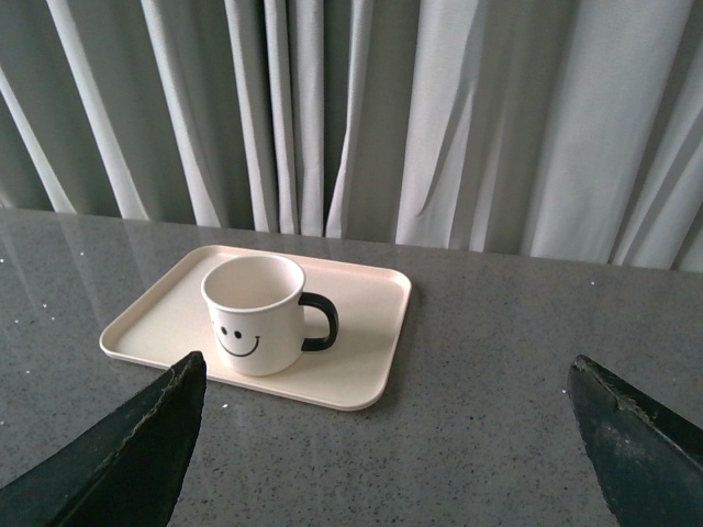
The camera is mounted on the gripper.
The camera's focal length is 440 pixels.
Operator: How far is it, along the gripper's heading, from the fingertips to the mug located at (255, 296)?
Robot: 30.8 centimetres
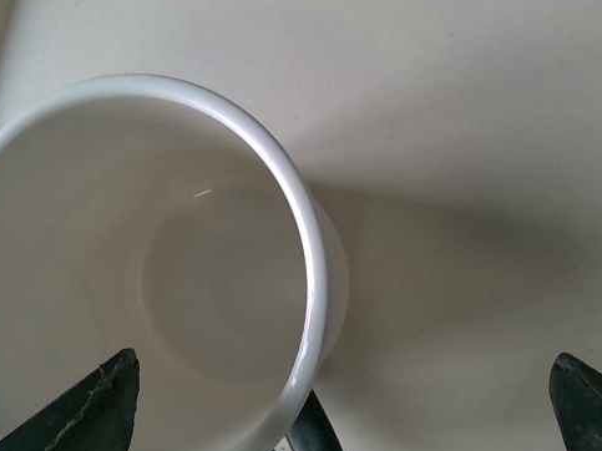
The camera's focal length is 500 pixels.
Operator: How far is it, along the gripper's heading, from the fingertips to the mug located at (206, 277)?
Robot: 8.6 centimetres
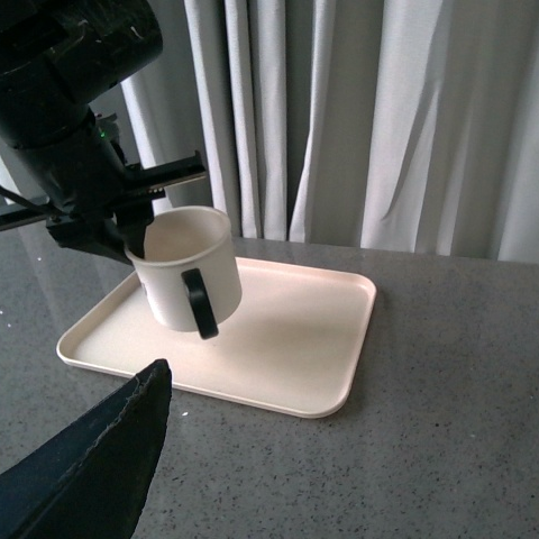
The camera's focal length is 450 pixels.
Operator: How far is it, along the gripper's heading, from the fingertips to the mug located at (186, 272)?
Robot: 23.4 centimetres
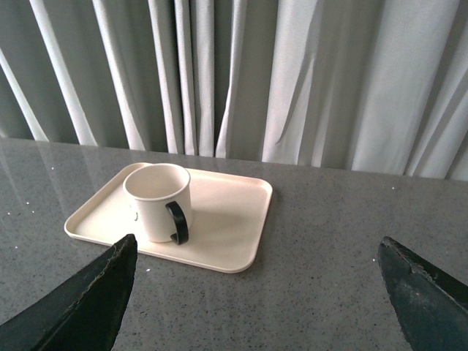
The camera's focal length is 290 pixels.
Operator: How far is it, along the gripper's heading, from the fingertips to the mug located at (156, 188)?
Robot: 31.9 centimetres
